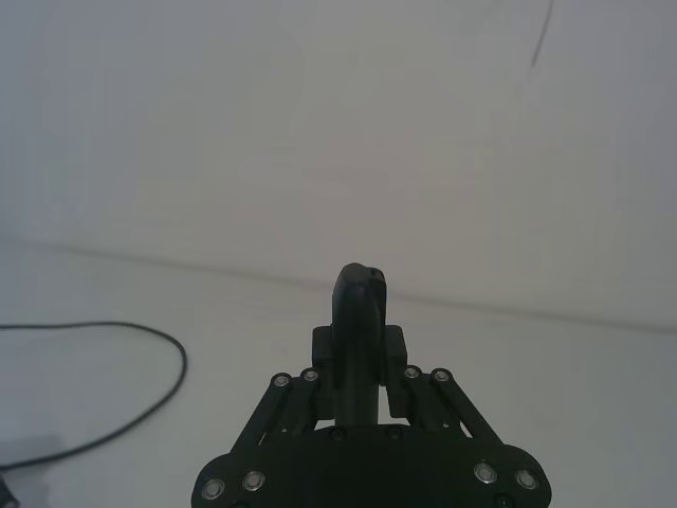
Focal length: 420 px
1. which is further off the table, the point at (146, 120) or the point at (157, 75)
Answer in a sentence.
It's the point at (157, 75).
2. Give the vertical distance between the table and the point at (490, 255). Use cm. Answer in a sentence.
Its height is 6.8 cm.
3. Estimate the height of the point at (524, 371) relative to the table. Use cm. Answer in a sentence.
Its height is 0.0 cm.
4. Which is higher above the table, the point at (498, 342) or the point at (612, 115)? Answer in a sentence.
It's the point at (612, 115).
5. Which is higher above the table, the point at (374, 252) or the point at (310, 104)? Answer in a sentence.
The point at (310, 104) is higher.
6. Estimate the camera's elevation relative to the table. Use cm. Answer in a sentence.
The camera is at 28.1 cm.
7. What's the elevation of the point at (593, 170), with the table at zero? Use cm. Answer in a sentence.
Its height is 18.5 cm.
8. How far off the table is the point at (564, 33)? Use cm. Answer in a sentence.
It's 32.8 cm up.
